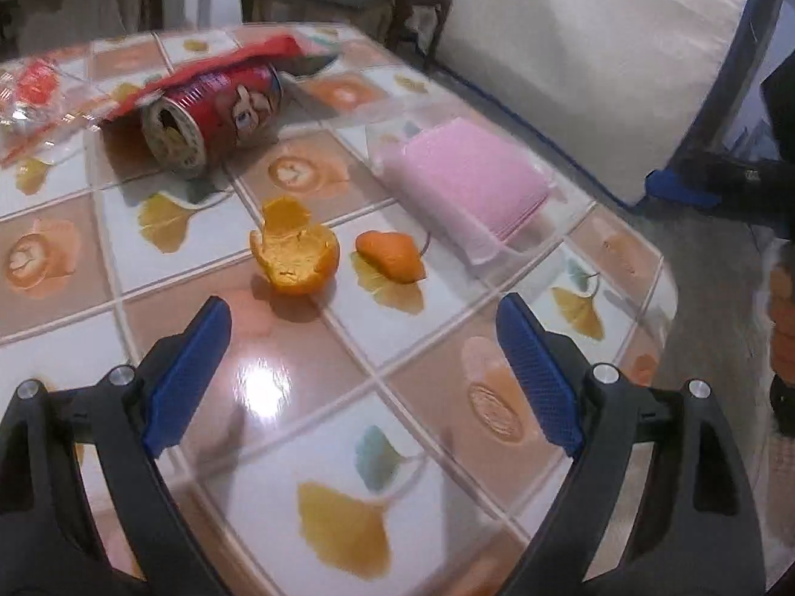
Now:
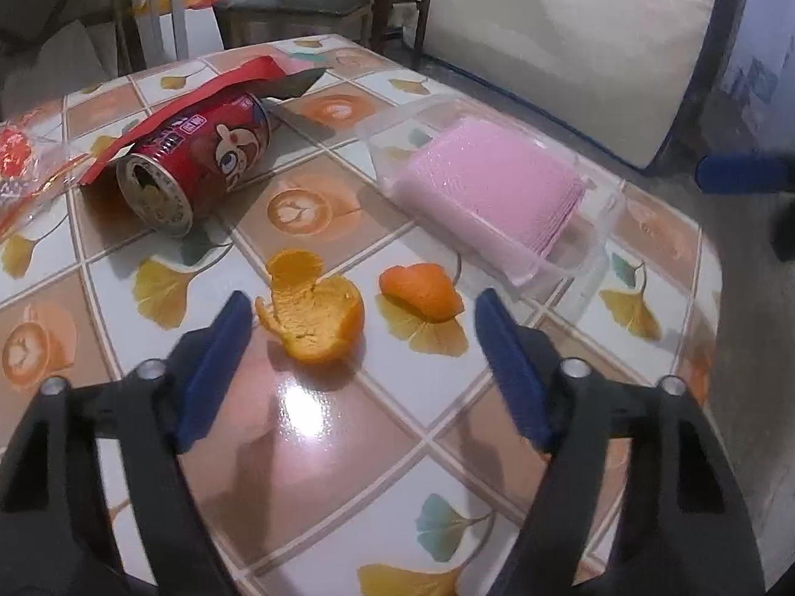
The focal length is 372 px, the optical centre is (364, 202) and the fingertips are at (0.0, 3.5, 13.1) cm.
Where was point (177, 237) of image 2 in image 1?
[186, 178]
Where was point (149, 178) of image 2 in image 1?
[173, 122]
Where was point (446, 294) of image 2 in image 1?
[412, 261]
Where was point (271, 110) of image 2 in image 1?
[285, 85]
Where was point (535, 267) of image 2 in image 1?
[494, 253]
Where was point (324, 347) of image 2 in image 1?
[301, 279]
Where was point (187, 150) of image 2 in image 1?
[210, 103]
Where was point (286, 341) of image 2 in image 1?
[269, 270]
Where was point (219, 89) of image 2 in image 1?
[245, 57]
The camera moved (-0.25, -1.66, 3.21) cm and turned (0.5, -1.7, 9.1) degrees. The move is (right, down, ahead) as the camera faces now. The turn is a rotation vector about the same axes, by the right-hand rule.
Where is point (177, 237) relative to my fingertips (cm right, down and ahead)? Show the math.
Match in image 1: (186, 178)
Lens distortion: too large to triangulate
Depth ≈ 21.0 cm
Right of the camera ≈ -11.7 cm
Down from the camera ≈ 2.2 cm
From the fingertips = (right, down, depth) - fingertips = (-11.7, 2.2, 21.0) - (0.0, 3.5, 13.1) = (-11.7, -1.3, 7.9) cm
Between the fingers? no
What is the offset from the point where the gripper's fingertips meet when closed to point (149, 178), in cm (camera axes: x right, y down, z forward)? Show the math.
Match in image 1: (173, 122)
Lens distortion: large, but it has little effect on this depth
Corrected for the turn = (173, 122) rotated by (-0.5, 1.7, -9.1) degrees = (177, 156)
Parallax in x = 177 - 149 = 28 px
Pixels from centre = 177 - 364 = -187 px
Depth = (focal length · move right - pixels from centre · move ahead) / parallax = (372 · (-0.25) - (-187) · 3.21) / 28 = (-93 - (-600.27)) / 28 = 507.27 / 28 = 18.1 cm
Right of the camera ≈ -11.9 cm
Down from the camera ≈ -1.3 cm
From the fingertips = (right, down, depth) - fingertips = (-11.9, -1.3, 18.1) - (0.0, 3.5, 13.1) = (-11.9, -4.8, 5.0) cm
Between the fingers? no
